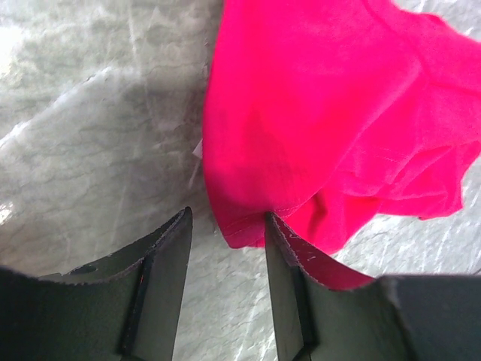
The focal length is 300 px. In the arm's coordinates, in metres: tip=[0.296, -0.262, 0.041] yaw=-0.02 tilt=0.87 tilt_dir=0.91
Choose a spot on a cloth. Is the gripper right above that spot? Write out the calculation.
Cloth: at (343, 110)
Spot straight below the gripper: (207, 206)
Error right in the image ≈ 0.081 m
Error up in the image ≈ 0.055 m
Image right, in the arm's axes = (cos(yaw), sin(yaw)) = (cos(-0.02), sin(-0.02)) = (1.000, -0.020)
Image up, in the arm's axes = (-sin(yaw), cos(yaw)) = (0.020, 1.000)
Move = error right × image right + error up × image up = 0.081 × (1.000, -0.020) + 0.055 × (0.020, 1.000) = (0.082, 0.053) m
Goal = tip + move = (0.296, -0.262) + (0.082, 0.053) = (0.378, -0.209) m
Length of the move = √(0.082² + 0.053²) = 0.098 m
Lined up (within 0.02 m)? 0.098 ≥ 0.02, so no
